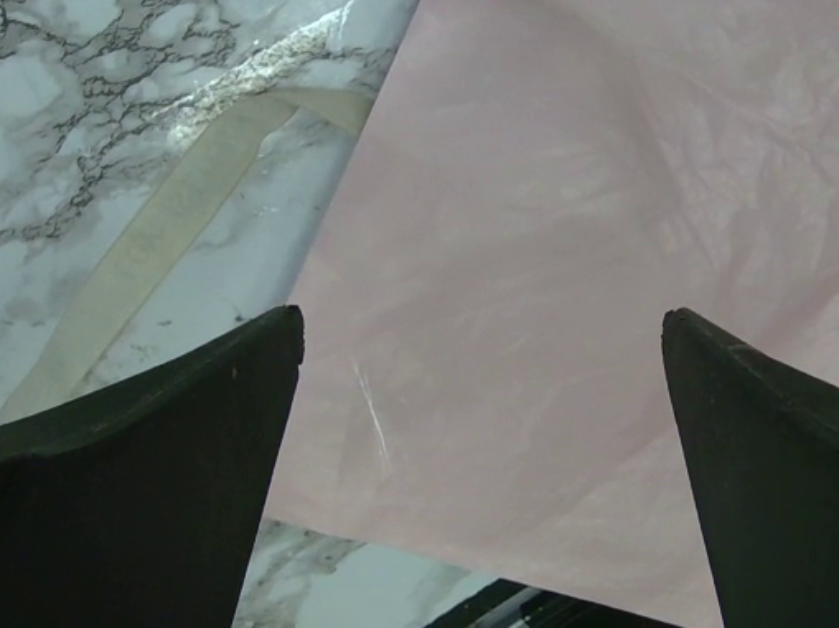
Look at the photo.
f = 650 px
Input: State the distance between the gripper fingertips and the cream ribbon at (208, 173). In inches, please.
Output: 7.4
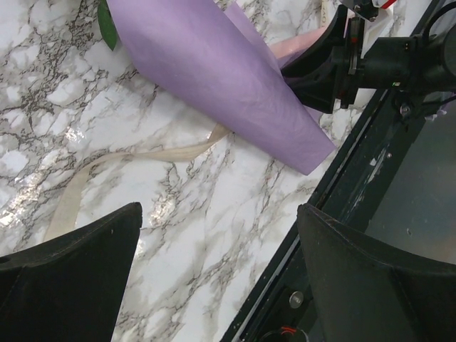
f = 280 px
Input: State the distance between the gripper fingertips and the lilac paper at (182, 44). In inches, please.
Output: 7.6
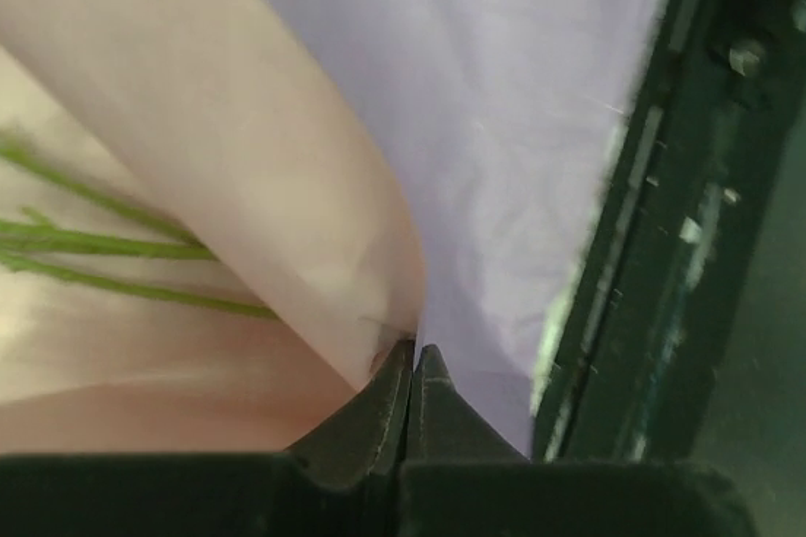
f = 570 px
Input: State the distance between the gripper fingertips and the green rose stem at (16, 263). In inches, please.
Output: 7.9
